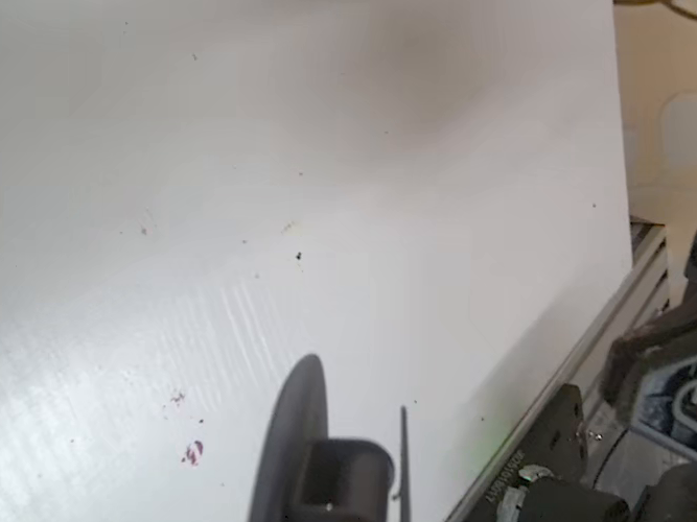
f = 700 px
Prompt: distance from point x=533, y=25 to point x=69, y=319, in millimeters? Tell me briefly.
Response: Straight-line distance, point x=533, y=25 to point x=69, y=319: 306mm.

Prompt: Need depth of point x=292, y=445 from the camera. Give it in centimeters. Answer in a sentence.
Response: Point x=292, y=445 appears at a camera distance of 9.8cm.

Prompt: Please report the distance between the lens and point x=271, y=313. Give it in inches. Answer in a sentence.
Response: Point x=271, y=313 has a depth from the camera of 10.7in.

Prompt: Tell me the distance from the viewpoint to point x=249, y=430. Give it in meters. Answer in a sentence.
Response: In this image, the depth of point x=249, y=430 is roughly 0.267m.

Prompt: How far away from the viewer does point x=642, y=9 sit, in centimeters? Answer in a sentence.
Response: In this image, the depth of point x=642, y=9 is roughly 56.1cm.

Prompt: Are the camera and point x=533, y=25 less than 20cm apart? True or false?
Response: false

